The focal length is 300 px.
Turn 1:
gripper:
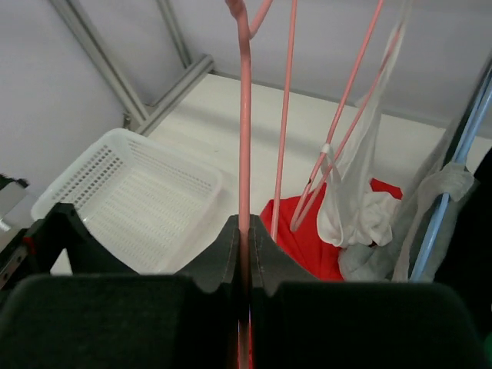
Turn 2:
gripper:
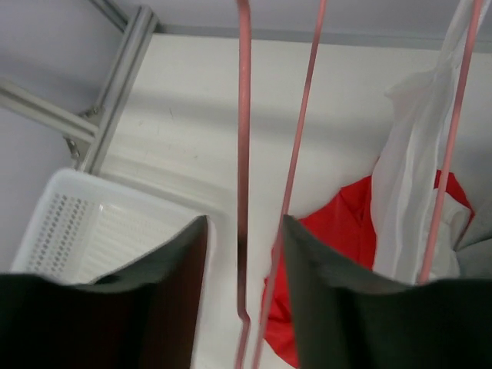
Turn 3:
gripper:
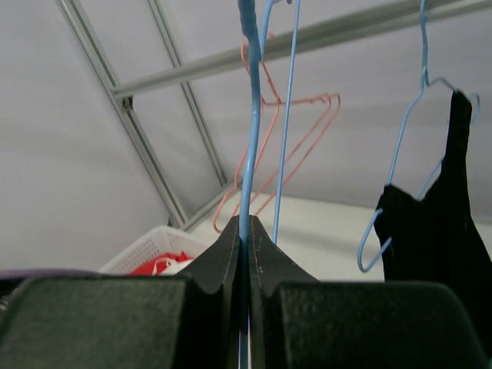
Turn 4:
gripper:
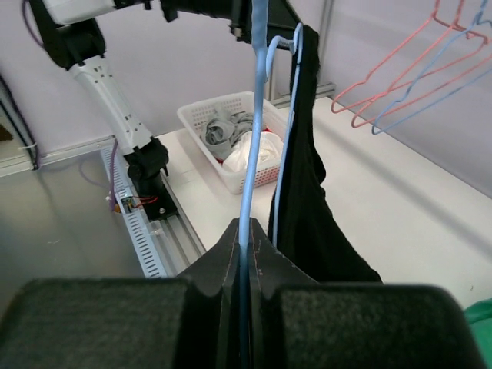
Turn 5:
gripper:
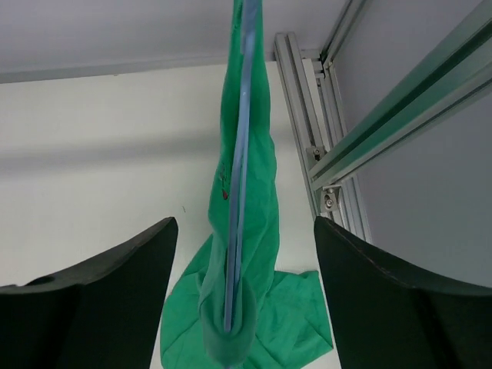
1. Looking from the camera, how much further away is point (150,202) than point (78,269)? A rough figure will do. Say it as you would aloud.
Eighteen inches
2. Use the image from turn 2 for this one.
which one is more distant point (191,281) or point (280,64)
Point (280,64)
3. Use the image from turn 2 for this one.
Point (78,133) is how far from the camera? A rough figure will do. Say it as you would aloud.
Twenty-two inches
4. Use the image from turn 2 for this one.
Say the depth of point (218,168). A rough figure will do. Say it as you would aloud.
Twenty-two inches
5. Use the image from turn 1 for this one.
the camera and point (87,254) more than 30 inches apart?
Nope
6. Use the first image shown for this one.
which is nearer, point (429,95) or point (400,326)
Point (400,326)
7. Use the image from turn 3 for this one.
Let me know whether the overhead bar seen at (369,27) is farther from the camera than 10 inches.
Yep
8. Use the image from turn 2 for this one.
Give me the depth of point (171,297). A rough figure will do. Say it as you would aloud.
Three inches
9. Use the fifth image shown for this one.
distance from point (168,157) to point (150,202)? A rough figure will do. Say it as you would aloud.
Four inches
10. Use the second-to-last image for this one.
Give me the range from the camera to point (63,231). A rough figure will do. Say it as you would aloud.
Twenty-six inches
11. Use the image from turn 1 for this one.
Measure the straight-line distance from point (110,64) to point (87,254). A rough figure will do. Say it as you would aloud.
Nineteen inches
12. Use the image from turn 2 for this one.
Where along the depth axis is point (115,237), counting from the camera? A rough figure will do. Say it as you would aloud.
Twenty-three inches
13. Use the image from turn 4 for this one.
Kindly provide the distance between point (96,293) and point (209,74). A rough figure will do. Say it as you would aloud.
Thirty-nine inches
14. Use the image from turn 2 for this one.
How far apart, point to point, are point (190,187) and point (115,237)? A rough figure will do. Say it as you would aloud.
Seven inches
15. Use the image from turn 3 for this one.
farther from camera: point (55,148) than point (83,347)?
Yep
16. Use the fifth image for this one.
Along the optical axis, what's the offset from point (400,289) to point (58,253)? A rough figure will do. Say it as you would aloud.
Eighteen inches
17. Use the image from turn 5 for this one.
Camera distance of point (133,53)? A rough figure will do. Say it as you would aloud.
Twenty-three inches
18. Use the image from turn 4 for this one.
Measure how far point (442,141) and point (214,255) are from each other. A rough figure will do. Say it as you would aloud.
Thirty-eight inches
